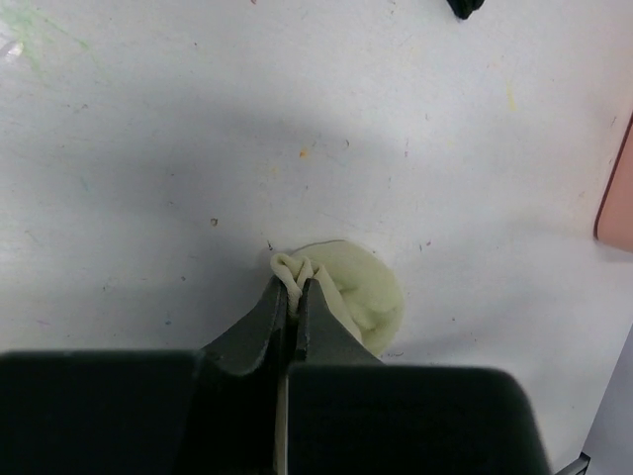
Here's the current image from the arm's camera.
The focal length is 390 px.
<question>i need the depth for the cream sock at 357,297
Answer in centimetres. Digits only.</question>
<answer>17.4</answer>
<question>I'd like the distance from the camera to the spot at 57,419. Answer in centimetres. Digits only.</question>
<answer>3.1</answer>
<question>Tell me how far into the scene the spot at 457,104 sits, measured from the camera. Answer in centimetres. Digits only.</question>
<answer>19.5</answer>
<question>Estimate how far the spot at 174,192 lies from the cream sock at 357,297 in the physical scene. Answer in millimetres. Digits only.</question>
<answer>90</answer>
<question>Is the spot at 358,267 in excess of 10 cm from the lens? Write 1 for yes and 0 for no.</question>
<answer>1</answer>
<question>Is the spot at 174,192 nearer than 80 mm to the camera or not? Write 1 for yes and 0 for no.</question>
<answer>0</answer>
